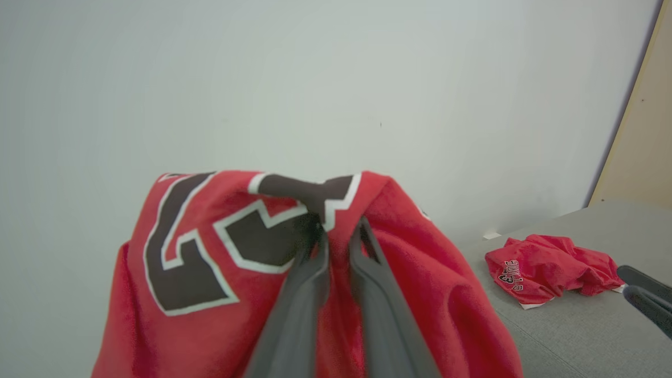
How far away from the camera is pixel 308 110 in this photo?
59.6 cm

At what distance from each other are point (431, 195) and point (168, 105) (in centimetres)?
72.0

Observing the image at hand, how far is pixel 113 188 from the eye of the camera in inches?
18.46

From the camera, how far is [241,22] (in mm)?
490

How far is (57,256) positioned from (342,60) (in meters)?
0.655

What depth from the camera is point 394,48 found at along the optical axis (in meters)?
0.643

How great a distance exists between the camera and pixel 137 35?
42.6cm

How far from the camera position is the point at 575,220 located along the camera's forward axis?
2.411ft

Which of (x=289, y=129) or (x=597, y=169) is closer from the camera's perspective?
(x=289, y=129)

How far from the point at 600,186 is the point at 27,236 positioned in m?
2.010

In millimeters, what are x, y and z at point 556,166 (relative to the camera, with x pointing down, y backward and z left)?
(-95, -1166, -935)

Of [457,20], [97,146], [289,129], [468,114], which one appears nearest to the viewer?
[97,146]

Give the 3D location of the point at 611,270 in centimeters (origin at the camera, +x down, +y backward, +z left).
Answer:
(14.4, -46.7, -48.9)

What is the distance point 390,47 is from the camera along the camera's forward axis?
0.637m

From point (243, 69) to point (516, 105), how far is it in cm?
85.7

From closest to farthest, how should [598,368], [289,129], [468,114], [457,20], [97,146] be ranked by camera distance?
[598,368] < [97,146] < [289,129] < [457,20] < [468,114]

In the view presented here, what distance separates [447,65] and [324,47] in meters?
0.353

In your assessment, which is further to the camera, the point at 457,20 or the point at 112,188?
the point at 457,20

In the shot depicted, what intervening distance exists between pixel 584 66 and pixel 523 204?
1.831 feet

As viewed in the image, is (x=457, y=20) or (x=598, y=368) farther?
(x=457, y=20)

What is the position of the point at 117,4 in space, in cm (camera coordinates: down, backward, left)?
(-27.9, -40.4, 32.9)

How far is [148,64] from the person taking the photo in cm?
44.4

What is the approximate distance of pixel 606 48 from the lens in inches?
41.50
